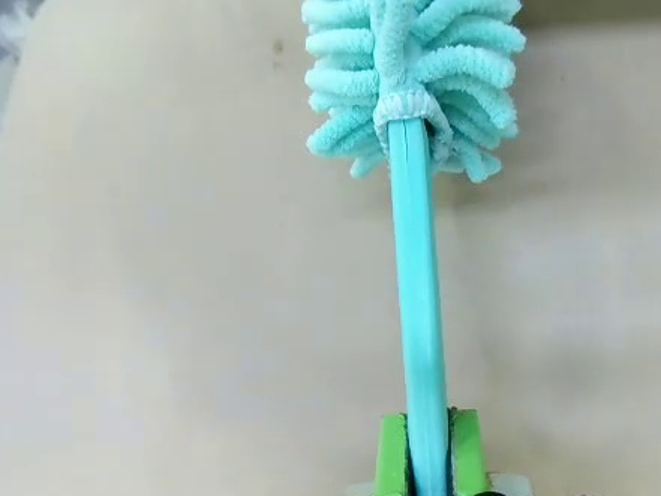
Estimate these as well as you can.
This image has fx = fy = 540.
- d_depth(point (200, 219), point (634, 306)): 0.106 m
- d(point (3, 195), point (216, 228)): 0.253 m
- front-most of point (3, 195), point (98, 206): point (98, 206)
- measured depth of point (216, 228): 0.295 m
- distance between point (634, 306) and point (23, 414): 0.399 m
